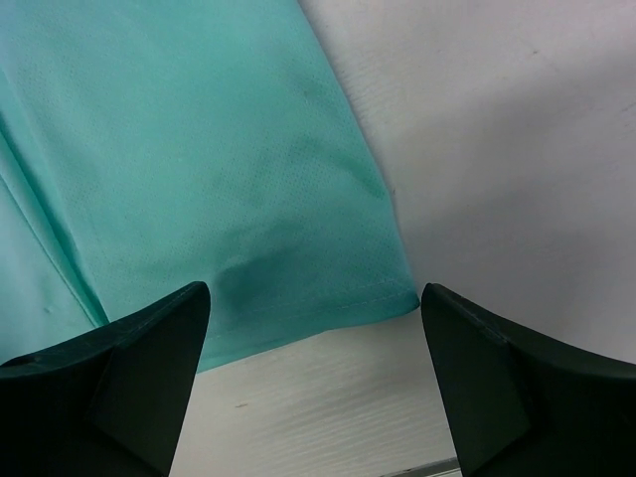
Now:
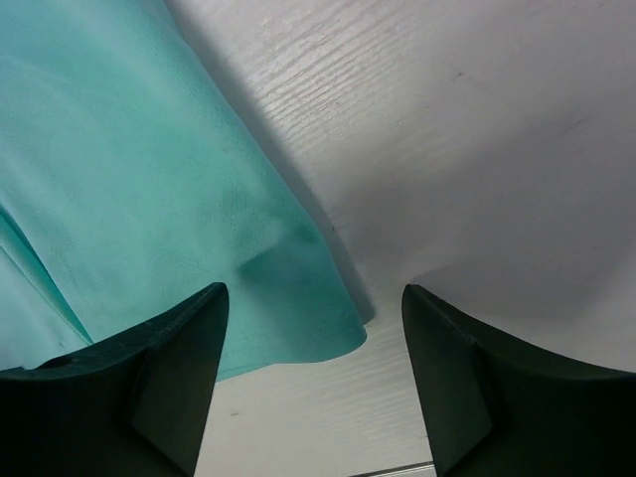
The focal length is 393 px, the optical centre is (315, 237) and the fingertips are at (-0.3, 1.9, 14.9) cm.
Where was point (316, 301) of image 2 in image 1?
[371, 261]
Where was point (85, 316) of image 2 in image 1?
[98, 269]
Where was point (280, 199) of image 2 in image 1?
[352, 149]
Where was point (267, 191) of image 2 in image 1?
[341, 140]
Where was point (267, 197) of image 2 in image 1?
[339, 146]
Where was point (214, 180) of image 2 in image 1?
[283, 126]
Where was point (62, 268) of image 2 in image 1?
[81, 211]
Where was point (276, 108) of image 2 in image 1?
[358, 64]
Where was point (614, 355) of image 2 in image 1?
out of view
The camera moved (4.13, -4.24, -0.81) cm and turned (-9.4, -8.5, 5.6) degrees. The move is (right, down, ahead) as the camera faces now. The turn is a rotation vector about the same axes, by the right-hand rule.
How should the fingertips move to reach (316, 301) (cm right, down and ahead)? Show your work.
Match in image 1: (371, 261)
Lens distortion: small
With the camera's turn undone = (371, 261) rotated by (9.4, 8.5, -5.6) degrees = (432, 187)
Parallax in x = 432 - 316 = 116 px
Pixels from centre = 432 - 315 = 117 px
Depth = (focal length * move right - pixels from centre * move ahead) / parallax = (393 * 4.13 - 117 * (-0.81)) / 116 = (1623.09 - (-94.77)) / 116 = 1717.86 / 116 = 14.8 cm
Right of the camera = (x - centre x) * depth / focal length = (316 - 315) * 14.8 / 393 = 0.0 cm
Down from the camera = (y - centre y) * depth / focal length = (301 - 237) * 14.8 / 393 = 2.4 cm
From the fingertips = (right, down, depth) - fingertips = (0.0, 2.4, 14.8) - (-0.3, 1.9, 14.9) = (0.3, 0.5, -0.1) cm
Between the fingers? yes
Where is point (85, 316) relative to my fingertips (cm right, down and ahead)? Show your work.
Match in image 1: (98, 269)
Lens distortion: small
With the camera's turn undone = (98, 269) rotated by (9.4, 8.5, -5.6) degrees = (170, 221)
Parallax in y = 221 - 316 = -95 px
Pixels from centre = 221 - 237 = -16 px
Depth = (focal length * move down - pixels from centre * move ahead) / parallax = (393 * (-4.24) - (-16) * (-0.81)) / (-95) = (-1666.32 - 12.96) / (-95) = -1679.28 / (-95) = 17.7 cm
Right of the camera = (x - centre x) * depth / focal length = (85 - 315) * 17.7 / 393 = -10.4 cm
Down from the camera = (y - centre y) * depth / focal length = (316 - 237) * 17.7 / 393 = 3.6 cm
From the fingertips = (right, down, depth) - fingertips = (-10.4, 3.6, 17.7) - (-0.3, 1.9, 14.9) = (-10.1, 1.7, 2.8) cm
Between the fingers? no
